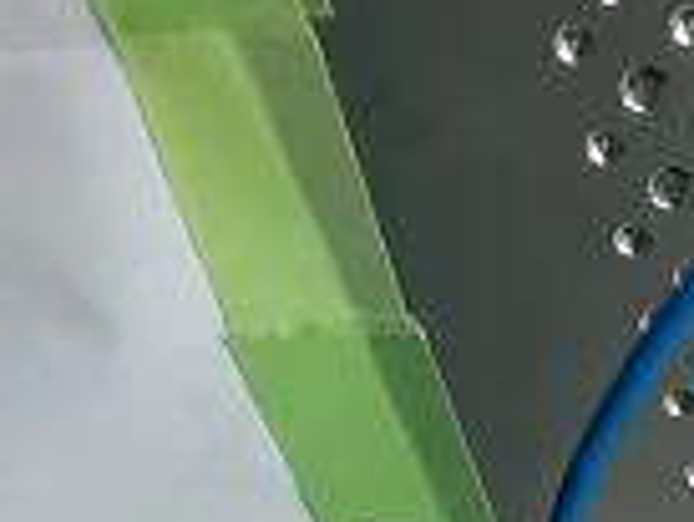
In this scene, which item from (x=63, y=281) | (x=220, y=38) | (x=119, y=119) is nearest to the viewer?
(x=220, y=38)

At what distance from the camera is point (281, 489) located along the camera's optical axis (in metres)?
0.354

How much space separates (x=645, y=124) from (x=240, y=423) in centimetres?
12.5

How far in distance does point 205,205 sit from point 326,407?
5.4 cm

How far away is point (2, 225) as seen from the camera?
32.9 centimetres

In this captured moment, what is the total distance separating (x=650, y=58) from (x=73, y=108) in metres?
0.112

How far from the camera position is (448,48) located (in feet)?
0.878

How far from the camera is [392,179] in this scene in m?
0.288

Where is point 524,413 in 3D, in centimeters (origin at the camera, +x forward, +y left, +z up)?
(31.5, -3.7, -3.1)

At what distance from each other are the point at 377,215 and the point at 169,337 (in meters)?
0.063

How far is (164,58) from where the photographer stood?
0.288m

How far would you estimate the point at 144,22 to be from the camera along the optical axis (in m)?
0.285

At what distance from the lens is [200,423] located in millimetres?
348

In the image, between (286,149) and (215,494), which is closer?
(286,149)

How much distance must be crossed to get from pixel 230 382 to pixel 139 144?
0.060 m

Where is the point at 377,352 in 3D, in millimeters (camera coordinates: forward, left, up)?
(317, -6, -19)

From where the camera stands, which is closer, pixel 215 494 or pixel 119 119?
pixel 119 119

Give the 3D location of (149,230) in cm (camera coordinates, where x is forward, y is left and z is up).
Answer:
(31.5, 3.9, 0.6)

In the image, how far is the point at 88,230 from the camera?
1.053 feet

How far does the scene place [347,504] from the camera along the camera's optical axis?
1.147 feet

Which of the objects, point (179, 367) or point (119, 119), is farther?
point (179, 367)

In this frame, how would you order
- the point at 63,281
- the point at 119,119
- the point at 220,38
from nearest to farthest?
the point at 220,38 < the point at 119,119 < the point at 63,281

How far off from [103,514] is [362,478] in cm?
7.4
